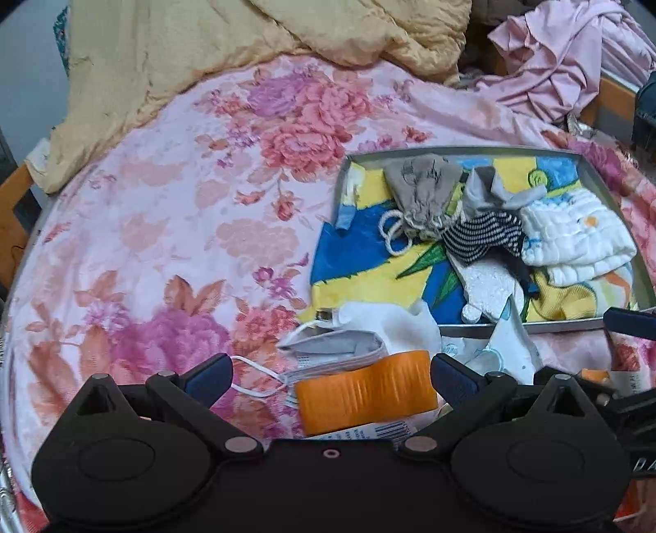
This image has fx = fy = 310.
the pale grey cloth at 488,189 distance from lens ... 28 cm
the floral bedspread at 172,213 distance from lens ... 37 cm
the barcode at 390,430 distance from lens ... 18 cm
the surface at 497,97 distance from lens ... 40 cm
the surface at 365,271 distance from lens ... 30 cm
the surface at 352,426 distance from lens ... 18 cm
